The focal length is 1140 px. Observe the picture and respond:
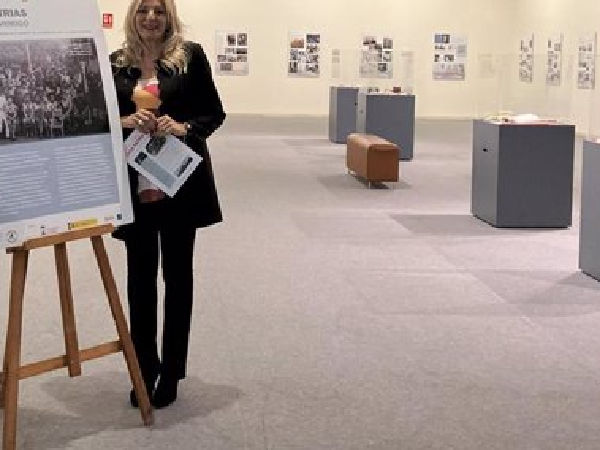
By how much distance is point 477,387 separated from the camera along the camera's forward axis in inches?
222

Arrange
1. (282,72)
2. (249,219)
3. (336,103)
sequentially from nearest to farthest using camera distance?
(249,219)
(336,103)
(282,72)

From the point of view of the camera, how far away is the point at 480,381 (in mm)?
5746

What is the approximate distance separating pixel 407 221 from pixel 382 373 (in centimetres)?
539

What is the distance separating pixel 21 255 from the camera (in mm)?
4399

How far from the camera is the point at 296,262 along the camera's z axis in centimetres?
881

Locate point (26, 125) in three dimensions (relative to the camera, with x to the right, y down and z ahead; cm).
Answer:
(-104, -37, 429)

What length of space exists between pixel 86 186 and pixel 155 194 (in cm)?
49

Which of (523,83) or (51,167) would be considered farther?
(523,83)

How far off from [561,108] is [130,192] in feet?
22.7

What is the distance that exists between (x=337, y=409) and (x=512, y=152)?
5.87 m

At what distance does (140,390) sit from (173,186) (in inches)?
34.9

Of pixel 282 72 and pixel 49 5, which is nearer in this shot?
pixel 49 5

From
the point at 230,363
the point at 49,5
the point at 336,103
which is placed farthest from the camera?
the point at 336,103

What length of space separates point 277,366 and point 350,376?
39 cm

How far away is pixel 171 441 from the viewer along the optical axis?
4.73 metres

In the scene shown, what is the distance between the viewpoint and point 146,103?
15.9 ft

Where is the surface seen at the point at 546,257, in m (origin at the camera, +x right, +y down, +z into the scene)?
(1.97, 0.26, 9.22)

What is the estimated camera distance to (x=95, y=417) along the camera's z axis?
5020mm

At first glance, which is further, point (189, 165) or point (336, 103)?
point (336, 103)

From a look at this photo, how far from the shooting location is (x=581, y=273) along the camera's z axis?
8578 mm

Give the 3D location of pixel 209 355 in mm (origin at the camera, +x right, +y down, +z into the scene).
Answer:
(-478, 691, 6057)

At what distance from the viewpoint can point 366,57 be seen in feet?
67.1
